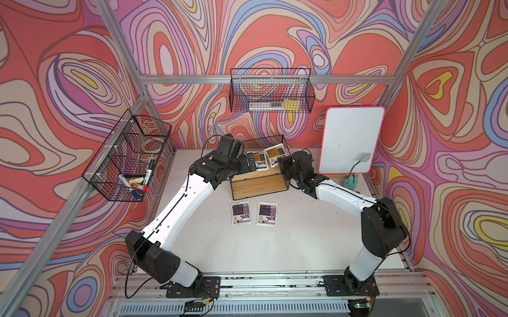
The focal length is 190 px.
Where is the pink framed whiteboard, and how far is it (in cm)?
(345, 138), 96.3 cm
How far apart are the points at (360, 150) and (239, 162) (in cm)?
67.7
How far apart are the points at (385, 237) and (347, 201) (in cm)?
11.9
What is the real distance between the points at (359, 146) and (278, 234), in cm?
59.9
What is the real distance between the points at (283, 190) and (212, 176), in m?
0.607
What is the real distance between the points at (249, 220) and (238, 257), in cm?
16.7
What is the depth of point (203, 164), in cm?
51.2
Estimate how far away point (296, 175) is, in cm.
73.6
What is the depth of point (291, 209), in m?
0.967
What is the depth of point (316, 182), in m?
0.652
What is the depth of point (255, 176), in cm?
88.5
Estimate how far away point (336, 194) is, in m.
0.576
